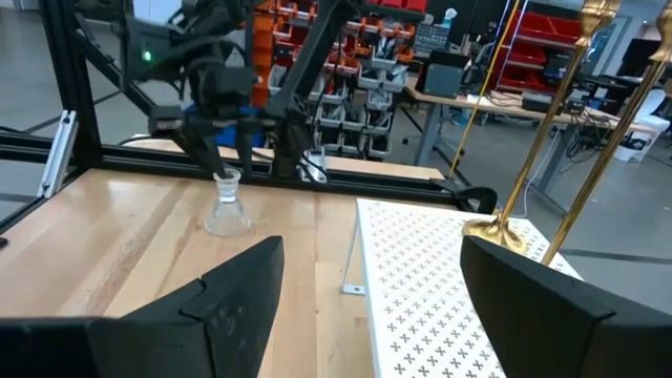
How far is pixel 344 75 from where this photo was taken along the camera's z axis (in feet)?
7.186

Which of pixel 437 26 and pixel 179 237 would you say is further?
pixel 437 26

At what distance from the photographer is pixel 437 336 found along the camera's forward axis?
242mm

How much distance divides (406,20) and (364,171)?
65.53 inches

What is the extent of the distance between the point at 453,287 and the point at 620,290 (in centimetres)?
237.2

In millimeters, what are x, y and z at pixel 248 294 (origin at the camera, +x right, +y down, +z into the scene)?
(-20, 23, 76)

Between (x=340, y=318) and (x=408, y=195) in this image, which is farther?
(x=408, y=195)

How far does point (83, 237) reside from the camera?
18.42 inches

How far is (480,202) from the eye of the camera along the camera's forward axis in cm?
73.4

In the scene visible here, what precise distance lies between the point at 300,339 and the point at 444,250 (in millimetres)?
189

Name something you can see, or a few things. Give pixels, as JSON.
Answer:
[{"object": "small clear glass vase", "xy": [228, 203]}]

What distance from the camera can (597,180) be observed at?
226 mm

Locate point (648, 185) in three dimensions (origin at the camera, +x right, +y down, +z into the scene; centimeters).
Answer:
(333.2, -6.1, 358.1)

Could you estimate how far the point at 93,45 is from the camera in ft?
1.755

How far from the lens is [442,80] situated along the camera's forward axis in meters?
2.147

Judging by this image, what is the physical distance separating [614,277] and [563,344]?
8.793 ft

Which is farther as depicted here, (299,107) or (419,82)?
(419,82)

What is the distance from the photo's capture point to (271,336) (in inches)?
14.90
